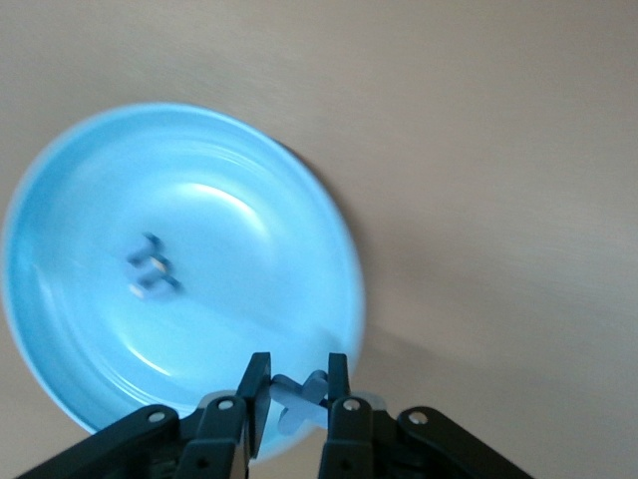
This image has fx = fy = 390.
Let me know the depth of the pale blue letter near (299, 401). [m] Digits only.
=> 0.150
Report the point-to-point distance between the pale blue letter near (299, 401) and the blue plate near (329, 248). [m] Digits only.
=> 0.076
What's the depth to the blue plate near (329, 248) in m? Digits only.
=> 0.196
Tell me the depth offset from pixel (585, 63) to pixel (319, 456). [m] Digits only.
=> 0.051
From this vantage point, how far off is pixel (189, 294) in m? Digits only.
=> 0.222
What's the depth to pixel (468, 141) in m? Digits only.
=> 0.197
